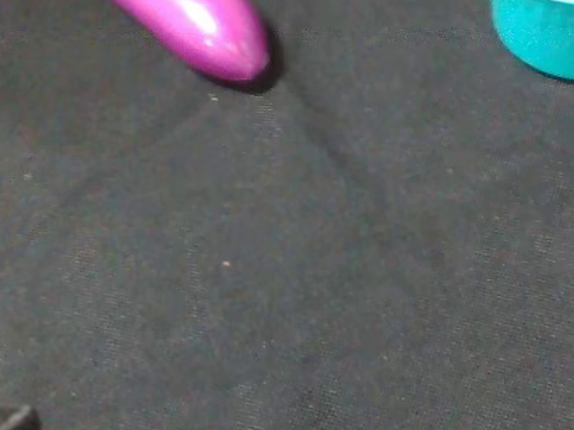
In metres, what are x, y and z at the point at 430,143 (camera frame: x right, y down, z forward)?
(0.073, -0.037, 0.432)

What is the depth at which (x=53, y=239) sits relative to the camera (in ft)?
1.473

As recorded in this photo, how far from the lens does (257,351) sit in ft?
1.291

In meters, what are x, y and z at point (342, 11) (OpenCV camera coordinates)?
(0.032, -0.116, 0.488)

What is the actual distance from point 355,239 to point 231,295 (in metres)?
0.066

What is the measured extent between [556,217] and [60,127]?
273 millimetres

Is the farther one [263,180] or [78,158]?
[78,158]

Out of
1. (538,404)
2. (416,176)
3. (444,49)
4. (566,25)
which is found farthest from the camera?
(444,49)

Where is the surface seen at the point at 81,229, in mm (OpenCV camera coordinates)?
(-106, 8, 449)

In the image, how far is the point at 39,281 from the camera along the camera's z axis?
0.438 meters

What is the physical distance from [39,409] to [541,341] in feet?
0.759

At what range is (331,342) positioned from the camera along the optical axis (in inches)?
15.29

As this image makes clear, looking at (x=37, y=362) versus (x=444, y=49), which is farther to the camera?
(x=444, y=49)

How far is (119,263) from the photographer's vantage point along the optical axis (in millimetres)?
433

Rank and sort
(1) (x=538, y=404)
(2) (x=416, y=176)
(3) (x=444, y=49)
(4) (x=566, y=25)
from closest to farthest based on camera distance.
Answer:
(1) (x=538, y=404), (4) (x=566, y=25), (2) (x=416, y=176), (3) (x=444, y=49)

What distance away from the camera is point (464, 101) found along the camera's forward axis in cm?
44.1

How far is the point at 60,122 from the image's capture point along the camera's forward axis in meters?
0.489

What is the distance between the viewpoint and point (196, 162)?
455 millimetres

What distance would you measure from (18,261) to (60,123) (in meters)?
0.087

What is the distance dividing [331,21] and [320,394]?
0.219 m

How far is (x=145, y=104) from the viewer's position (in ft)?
1.585

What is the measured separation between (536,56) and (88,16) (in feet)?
0.877

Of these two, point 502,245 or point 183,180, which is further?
point 183,180
